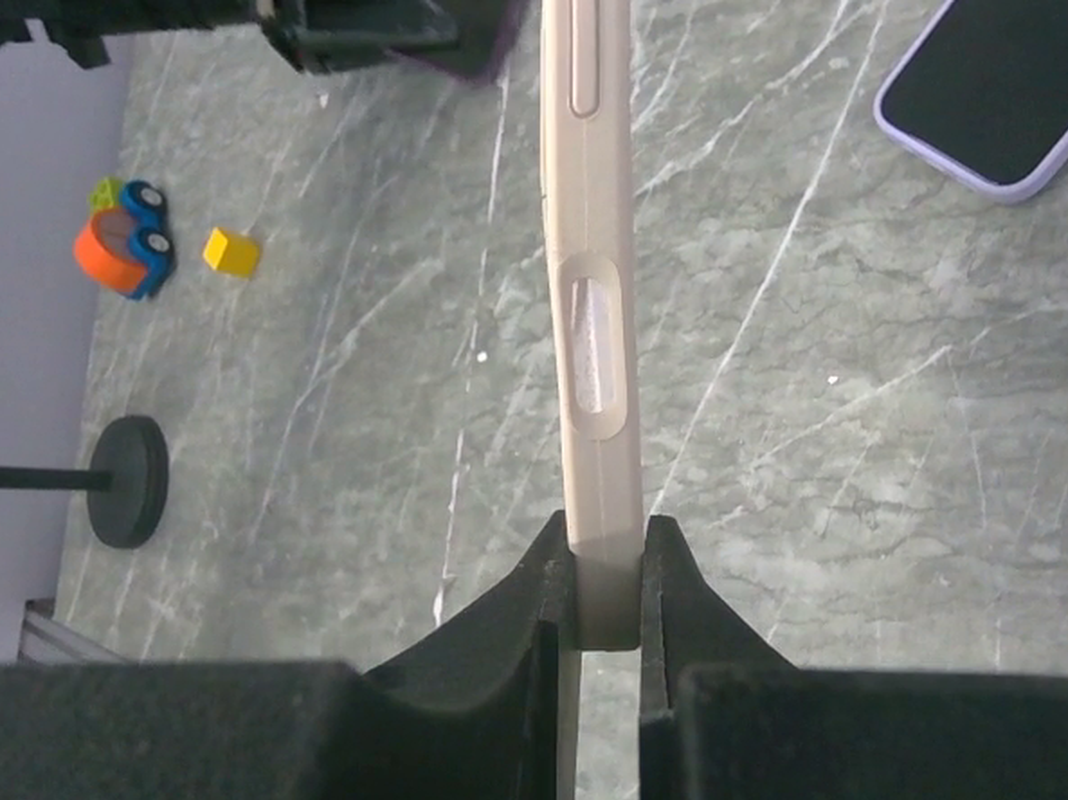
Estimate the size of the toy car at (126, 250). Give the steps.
Real size: about 9.1 cm
Endpoints: (103, 285), (162, 197)
Size in the image = sqrt((162 - 103)^2 + (285 - 197)^2) = 106 px
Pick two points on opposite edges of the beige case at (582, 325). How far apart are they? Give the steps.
Real size: about 1.1 cm
Endpoints: (554, 326), (633, 324)
Size in the image = sqrt((633 - 554)^2 + (326 - 324)^2) = 79 px
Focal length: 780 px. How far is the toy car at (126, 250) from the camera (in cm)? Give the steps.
Depth = focal length * real size / size in the image = 780 * 9.1 / 106 = 67.0 cm
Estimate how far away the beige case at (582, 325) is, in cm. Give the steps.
Depth = focal length * real size / size in the image = 780 * 1.1 / 79 = 10.9 cm
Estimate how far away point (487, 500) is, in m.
0.42
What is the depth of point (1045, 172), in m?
0.27
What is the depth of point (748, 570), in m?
0.33
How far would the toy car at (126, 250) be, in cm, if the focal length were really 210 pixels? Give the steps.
Depth = focal length * real size / size in the image = 210 * 9.1 / 106 = 18.0 cm
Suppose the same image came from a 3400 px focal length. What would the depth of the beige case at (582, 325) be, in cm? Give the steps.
Depth = focal length * real size / size in the image = 3400 * 1.1 / 79 = 47.3 cm
